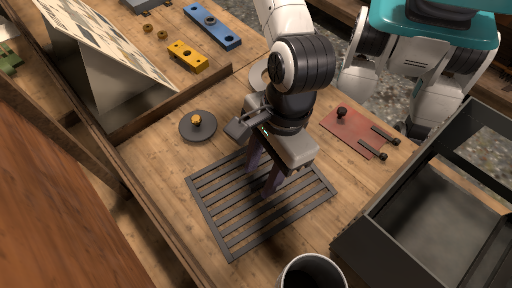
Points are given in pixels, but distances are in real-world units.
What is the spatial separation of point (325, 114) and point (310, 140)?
29.4 centimetres

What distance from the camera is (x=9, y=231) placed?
0.436ft

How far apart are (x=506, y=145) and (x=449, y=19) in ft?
4.153

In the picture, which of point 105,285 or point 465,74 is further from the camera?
point 465,74

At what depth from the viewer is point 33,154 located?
0.784 feet

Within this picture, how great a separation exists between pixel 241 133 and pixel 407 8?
69.2cm

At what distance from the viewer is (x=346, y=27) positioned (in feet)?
6.722

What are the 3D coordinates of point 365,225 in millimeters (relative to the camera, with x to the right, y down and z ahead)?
(127, 94, 311)

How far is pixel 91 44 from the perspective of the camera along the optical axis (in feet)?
1.454

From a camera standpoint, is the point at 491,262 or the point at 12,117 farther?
the point at 491,262

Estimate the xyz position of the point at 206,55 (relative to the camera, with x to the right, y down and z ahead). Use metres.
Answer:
(-0.137, -0.245, 0.743)

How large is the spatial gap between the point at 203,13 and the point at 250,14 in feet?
4.835

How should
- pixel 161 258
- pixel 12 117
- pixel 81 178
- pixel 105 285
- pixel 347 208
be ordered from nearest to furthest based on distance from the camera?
pixel 105 285 < pixel 12 117 < pixel 81 178 < pixel 161 258 < pixel 347 208

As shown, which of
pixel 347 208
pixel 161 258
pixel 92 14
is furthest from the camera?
pixel 92 14

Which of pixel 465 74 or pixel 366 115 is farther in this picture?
pixel 465 74

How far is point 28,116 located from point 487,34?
947 millimetres

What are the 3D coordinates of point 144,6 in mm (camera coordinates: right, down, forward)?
(-346, -427, 834)

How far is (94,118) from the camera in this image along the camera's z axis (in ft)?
2.070

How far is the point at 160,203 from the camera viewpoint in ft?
1.717

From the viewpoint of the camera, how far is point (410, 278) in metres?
0.303

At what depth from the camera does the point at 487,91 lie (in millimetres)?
1411

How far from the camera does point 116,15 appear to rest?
839mm

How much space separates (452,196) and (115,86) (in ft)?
2.365
